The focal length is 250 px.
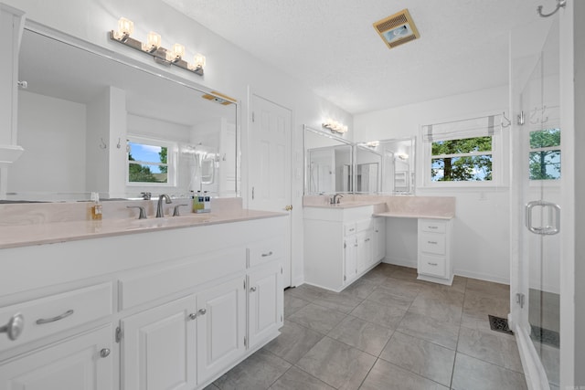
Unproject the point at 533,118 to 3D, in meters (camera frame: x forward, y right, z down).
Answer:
(1.63, 1.59, -0.51)

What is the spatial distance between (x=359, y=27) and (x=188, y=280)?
226cm

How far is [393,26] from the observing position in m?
2.02

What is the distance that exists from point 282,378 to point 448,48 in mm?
3046

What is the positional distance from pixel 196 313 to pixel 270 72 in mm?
2379

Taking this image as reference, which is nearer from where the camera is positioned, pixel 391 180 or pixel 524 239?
pixel 524 239

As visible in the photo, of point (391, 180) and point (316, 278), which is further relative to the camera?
point (391, 180)

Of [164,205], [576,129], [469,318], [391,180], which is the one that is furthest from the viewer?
[391,180]

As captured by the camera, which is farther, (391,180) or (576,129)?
(391,180)

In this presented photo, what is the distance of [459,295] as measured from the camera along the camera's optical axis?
8.91ft

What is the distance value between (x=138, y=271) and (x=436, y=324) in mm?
2284

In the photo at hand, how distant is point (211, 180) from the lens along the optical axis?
2113 millimetres

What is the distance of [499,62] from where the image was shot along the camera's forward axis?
2.59 m

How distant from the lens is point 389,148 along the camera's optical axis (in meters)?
3.91

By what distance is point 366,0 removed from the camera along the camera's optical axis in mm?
1761

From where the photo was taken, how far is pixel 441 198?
3.48 meters

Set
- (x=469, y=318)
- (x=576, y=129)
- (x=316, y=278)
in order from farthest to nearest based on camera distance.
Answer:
(x=316, y=278), (x=469, y=318), (x=576, y=129)

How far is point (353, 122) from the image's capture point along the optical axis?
4.27 m

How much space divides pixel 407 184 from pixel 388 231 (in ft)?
2.60

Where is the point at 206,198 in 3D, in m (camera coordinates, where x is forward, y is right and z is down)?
(1.97, -0.69, 0.03)

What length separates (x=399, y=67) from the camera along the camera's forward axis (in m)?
2.69

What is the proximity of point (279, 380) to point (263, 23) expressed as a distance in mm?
2551

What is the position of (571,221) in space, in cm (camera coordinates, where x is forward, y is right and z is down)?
(81, 91, 9)
